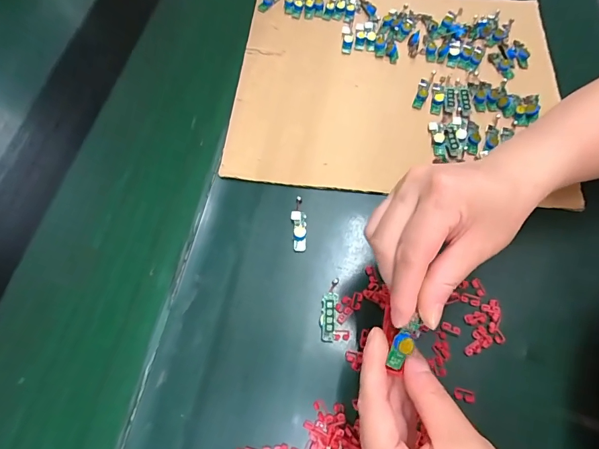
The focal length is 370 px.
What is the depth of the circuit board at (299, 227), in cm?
34.4
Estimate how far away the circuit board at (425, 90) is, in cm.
40.3
